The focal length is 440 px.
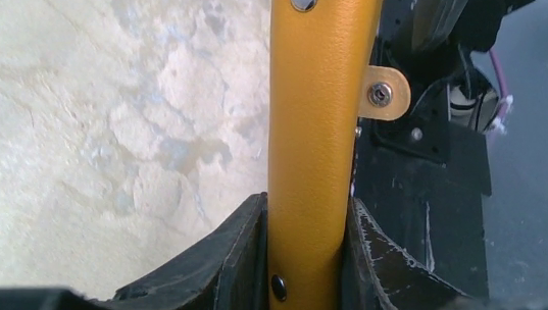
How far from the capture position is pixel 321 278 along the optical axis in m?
0.112

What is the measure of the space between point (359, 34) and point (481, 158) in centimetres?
31.7

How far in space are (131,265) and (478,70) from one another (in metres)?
0.363

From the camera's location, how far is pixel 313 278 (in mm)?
111

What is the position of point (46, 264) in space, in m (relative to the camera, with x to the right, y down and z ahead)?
(-0.116, 0.056, 0.245)

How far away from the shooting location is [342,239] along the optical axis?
11.2 cm

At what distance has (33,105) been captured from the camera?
0.285 metres

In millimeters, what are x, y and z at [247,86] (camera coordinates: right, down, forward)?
(-19, -53, 342)

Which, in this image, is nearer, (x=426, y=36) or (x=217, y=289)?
(x=217, y=289)

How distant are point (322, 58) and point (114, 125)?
0.228 m

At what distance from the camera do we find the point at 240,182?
0.300 m

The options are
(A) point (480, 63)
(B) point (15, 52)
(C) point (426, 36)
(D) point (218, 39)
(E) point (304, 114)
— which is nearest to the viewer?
(E) point (304, 114)

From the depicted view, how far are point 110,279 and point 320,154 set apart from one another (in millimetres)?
188

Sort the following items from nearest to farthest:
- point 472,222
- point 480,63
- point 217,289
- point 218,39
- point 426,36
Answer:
point 217,289 → point 426,36 → point 472,222 → point 218,39 → point 480,63

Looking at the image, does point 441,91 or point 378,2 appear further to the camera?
point 441,91

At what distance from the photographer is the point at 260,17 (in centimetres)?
38.3

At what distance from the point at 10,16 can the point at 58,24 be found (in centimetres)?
2.8

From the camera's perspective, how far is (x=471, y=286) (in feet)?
0.979

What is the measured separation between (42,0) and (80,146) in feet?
0.403

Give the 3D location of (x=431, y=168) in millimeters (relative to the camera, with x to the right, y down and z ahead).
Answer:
(127, 11, 344)

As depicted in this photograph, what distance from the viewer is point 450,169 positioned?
34.9cm

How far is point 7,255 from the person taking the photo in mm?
242

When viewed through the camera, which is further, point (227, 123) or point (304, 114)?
point (227, 123)
